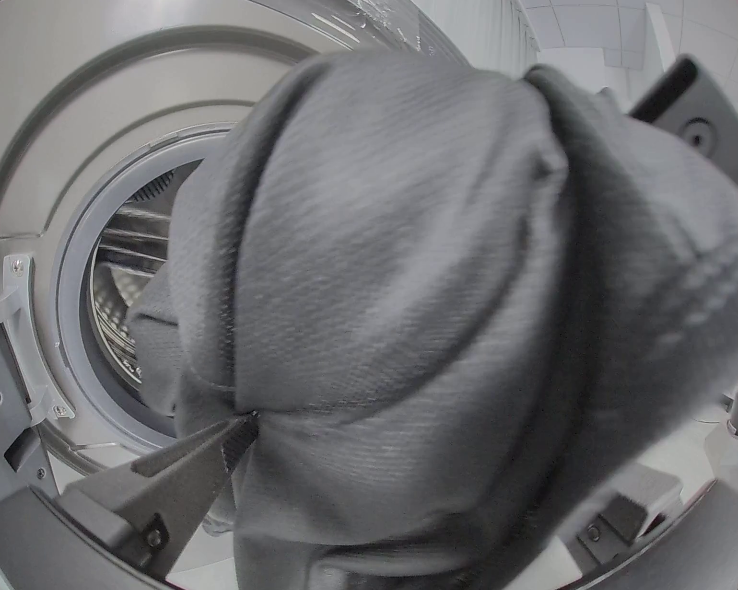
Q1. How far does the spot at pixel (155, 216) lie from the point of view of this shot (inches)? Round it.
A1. 12 inches

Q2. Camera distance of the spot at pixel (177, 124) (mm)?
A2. 115 millimeters

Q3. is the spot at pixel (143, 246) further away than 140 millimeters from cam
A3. yes

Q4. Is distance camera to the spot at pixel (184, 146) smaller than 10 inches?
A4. yes

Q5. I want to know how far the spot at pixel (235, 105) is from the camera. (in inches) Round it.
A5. 5 inches

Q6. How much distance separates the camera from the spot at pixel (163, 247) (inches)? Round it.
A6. 13 inches

